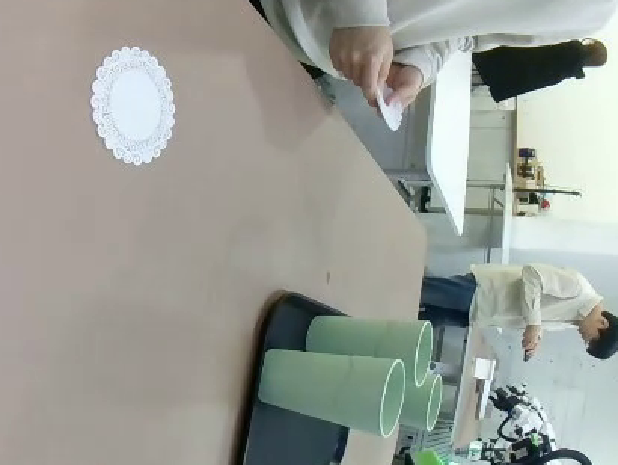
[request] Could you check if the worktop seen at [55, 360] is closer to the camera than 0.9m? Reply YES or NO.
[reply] YES
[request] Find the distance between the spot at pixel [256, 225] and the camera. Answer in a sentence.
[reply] That's 0.608m.
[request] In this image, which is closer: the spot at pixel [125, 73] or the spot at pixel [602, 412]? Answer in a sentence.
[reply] The spot at pixel [125, 73] is closer.
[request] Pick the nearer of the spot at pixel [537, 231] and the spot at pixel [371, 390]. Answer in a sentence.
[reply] That would be the spot at pixel [371, 390].
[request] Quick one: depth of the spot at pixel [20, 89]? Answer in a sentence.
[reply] The depth is 0.323m.
